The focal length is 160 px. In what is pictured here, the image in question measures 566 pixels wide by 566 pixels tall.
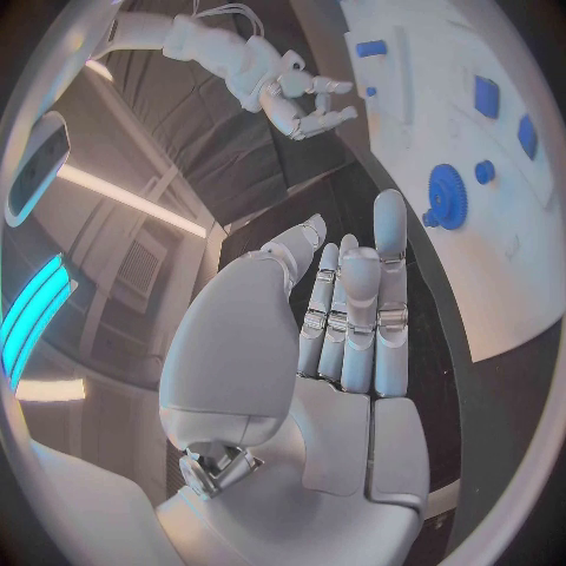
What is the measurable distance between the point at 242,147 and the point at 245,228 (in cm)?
55.1

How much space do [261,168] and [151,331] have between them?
5.742ft

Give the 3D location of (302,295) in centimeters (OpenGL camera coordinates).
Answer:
(8.7, -4.6, -82.7)

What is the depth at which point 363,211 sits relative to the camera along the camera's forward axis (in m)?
0.816

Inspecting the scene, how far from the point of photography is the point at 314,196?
3.487 ft

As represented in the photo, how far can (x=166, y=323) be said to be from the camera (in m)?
1.405

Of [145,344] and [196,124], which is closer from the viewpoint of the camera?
[196,124]

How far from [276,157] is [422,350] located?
121.9 cm

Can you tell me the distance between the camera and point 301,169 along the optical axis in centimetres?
107.1

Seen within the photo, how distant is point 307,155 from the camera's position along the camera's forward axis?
100.1cm

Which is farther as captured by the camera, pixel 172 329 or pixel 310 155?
pixel 172 329

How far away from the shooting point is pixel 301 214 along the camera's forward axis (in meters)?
1.059

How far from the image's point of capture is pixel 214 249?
1.600m

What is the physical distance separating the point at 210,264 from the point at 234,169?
2.635 feet

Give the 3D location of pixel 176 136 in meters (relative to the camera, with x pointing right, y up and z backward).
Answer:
(-0.778, 0.843, -0.791)

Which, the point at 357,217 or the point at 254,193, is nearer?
the point at 357,217

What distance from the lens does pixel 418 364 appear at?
1.546 feet

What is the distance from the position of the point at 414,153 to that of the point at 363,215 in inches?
28.40

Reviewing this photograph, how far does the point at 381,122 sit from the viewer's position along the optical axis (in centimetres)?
20.6

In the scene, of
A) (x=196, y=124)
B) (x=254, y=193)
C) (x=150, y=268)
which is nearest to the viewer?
(x=196, y=124)

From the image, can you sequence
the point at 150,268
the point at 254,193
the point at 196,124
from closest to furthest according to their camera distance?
the point at 196,124 < the point at 254,193 < the point at 150,268

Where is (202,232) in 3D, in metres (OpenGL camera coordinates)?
(-0.990, 0.489, -1.710)

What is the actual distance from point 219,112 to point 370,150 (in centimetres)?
99.3
